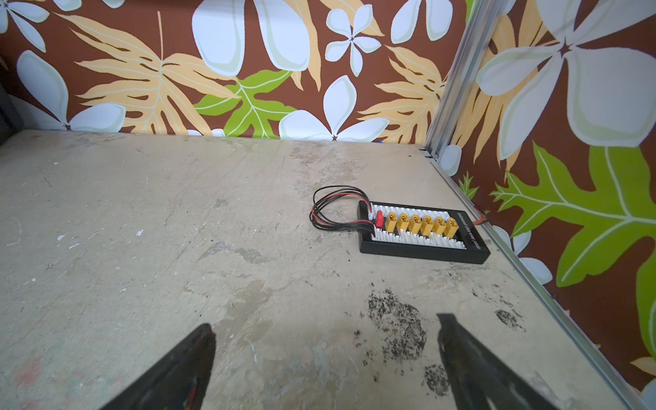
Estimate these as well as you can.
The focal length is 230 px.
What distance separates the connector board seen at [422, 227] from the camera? about 27.1 cm
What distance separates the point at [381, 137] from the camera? about 51.4 cm
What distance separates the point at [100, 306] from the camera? about 19.0 cm
